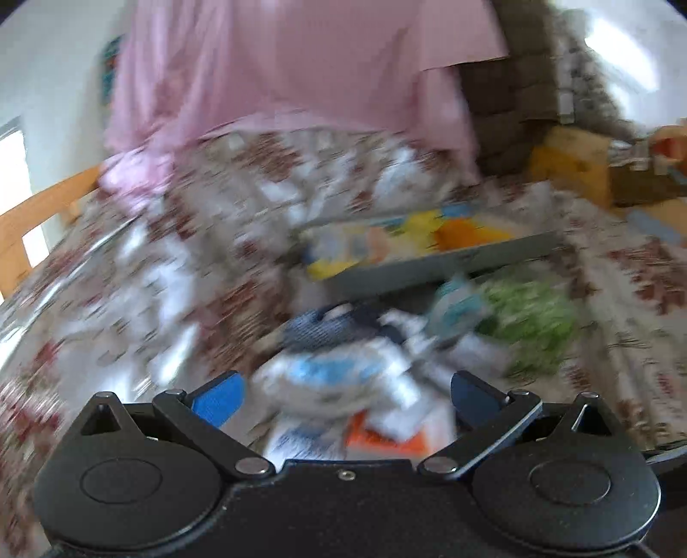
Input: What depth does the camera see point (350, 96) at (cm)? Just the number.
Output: 89.8
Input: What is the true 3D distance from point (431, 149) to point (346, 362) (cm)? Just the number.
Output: 70.2
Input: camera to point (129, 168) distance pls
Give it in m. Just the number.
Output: 0.603
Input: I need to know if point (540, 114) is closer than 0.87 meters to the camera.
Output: yes
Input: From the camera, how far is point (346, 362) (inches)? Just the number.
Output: 9.2
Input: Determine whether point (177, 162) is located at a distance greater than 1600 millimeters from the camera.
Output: no
